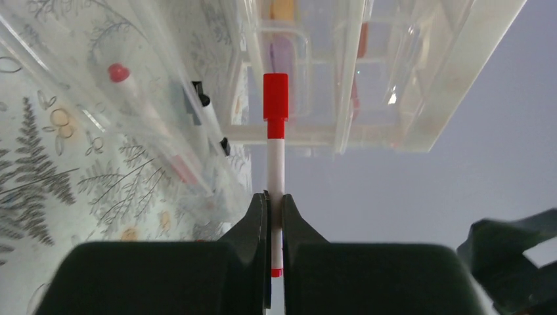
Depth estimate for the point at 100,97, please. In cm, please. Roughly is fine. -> Close to 15 cm.
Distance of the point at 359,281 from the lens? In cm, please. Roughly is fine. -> Roughly 3 cm.
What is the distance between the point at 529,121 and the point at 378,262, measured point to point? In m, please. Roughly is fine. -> 0.65 m
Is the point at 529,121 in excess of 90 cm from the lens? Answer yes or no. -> No.
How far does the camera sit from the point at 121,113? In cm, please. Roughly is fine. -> Roughly 16 cm.
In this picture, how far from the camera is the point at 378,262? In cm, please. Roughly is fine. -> Roughly 3 cm.
